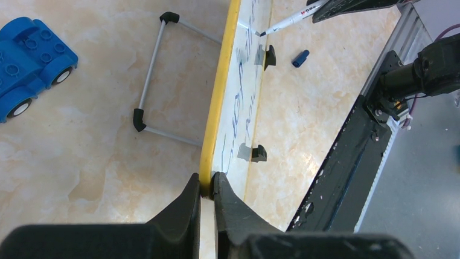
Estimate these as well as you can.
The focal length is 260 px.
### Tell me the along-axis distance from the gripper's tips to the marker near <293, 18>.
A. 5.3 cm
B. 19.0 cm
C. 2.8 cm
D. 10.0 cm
B

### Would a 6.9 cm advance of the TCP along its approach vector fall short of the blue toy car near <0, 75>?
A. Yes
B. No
A

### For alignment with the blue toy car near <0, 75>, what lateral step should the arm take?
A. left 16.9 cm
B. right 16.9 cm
A

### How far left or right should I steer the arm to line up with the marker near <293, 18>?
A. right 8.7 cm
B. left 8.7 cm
A

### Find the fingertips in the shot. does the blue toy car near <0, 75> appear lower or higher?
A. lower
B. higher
B

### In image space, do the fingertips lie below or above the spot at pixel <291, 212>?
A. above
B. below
A

